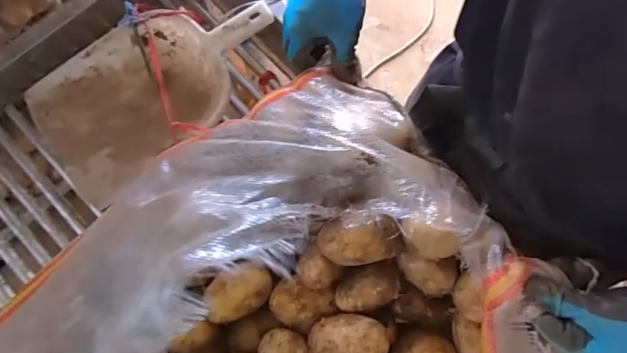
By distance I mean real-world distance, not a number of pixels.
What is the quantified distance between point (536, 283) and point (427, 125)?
20.4 cm

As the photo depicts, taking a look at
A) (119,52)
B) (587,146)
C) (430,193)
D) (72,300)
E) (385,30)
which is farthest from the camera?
(385,30)

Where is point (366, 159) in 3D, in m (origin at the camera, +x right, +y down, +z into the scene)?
(0.049, -0.016, 0.360)

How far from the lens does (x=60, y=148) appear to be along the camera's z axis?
51.5cm

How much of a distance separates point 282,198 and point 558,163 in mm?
239

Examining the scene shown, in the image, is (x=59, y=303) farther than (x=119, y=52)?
No

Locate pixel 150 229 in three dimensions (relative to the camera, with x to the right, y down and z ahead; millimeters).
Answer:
(-157, 51, 381)

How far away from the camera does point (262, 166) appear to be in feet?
1.312

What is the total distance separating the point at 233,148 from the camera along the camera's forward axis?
0.406 m

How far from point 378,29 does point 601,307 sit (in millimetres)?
1432

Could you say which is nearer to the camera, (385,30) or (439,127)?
(439,127)

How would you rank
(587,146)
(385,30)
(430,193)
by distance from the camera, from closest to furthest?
(587,146) < (430,193) < (385,30)

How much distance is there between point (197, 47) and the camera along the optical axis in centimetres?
50.9

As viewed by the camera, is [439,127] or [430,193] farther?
[439,127]

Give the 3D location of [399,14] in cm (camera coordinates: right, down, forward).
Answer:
(35.8, -67.4, 161.7)

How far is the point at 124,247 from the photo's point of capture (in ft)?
1.258

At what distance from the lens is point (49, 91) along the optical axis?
515 millimetres

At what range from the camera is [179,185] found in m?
0.409

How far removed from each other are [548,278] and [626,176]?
15.3 cm

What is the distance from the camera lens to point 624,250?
34.1 cm

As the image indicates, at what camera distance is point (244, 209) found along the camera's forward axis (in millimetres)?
367

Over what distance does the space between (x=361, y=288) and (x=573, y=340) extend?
192mm

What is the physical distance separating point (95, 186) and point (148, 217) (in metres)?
0.173
